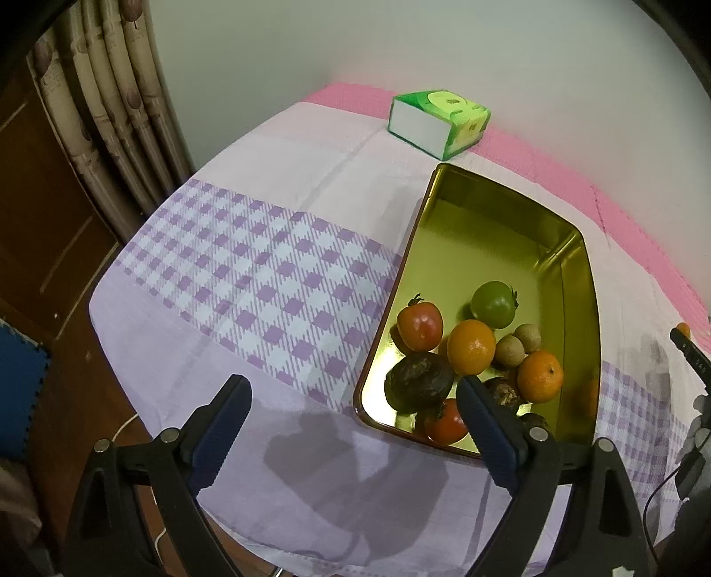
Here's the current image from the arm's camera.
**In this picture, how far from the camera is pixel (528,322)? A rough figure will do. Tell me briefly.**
Around 208 mm.

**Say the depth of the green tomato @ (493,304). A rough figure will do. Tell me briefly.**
Its depth is about 183 mm.

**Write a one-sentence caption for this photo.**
Two black gripper fingers reach toward a shiny gold tray of fruit and vegetables on a table with a checked cloth.

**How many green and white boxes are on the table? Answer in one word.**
One

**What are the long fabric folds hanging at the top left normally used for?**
They are curtains, normally used to cover a window or doorway for privacy or to block light.

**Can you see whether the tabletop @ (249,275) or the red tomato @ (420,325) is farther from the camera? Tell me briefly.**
The tabletop is more distant.

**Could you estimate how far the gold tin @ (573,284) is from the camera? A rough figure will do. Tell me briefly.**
208 mm or so.

